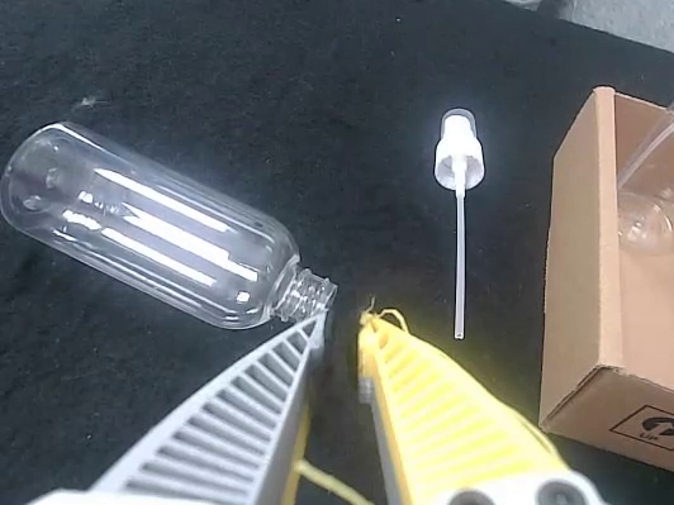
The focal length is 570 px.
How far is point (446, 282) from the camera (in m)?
0.24
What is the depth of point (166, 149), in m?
0.25
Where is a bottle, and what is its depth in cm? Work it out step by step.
Location: (99, 203)
Edges: (142, 289), (194, 182)
Apparent size = sqrt((194 - 142)**2 + (289 - 182)**2) = 119 px
Physical size ~ 4.3 cm
Distance = focal length * physical size / apparent size = 570 * 4.3 / 119 = 20.6 cm
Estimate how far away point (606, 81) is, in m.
0.36
